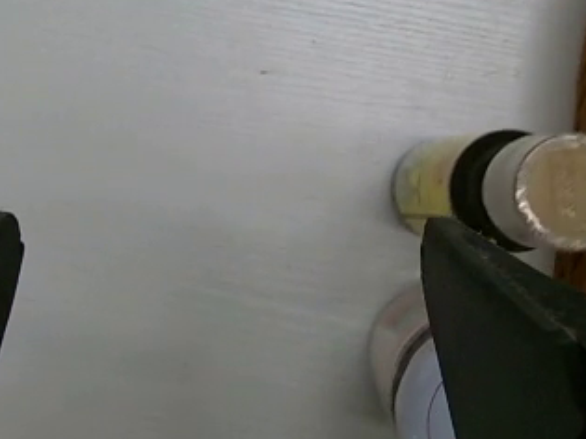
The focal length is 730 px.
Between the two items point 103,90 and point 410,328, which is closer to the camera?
point 410,328

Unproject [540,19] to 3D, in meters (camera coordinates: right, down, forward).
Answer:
(0.108, -0.088, 0.321)

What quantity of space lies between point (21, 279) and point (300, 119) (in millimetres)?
144

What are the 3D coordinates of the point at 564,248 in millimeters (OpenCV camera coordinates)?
(62, 6, 174)

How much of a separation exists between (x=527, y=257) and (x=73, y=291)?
7.87 inches

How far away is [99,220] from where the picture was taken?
1.063ft

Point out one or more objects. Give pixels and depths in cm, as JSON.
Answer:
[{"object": "jar", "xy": [410, 376], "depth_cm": 23.8}]

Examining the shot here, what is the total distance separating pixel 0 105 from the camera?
0.32 meters

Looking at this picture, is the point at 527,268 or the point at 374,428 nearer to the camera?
the point at 527,268

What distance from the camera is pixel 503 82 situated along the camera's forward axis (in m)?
0.32

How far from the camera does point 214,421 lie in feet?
1.08

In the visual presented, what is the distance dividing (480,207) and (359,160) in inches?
4.78

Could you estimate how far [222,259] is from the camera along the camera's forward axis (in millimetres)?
325

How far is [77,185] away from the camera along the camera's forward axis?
0.32m

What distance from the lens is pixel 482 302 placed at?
11.4cm

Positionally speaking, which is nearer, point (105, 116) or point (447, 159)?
point (447, 159)

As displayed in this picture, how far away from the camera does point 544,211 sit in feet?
0.57

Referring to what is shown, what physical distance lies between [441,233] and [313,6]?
0.21 metres
